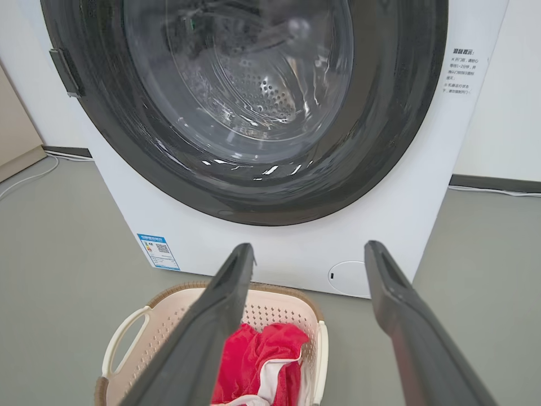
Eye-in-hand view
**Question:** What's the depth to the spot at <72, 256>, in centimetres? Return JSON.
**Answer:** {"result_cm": 83.8}

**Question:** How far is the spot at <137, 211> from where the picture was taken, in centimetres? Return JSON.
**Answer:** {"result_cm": 60.1}

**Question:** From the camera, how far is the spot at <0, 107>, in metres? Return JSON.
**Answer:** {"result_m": 1.229}

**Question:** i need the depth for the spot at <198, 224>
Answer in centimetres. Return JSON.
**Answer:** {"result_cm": 57.3}

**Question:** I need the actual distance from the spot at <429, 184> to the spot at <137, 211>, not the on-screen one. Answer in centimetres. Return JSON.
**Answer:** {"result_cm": 54.7}

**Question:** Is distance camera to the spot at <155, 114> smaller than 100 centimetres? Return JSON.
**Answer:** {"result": true}

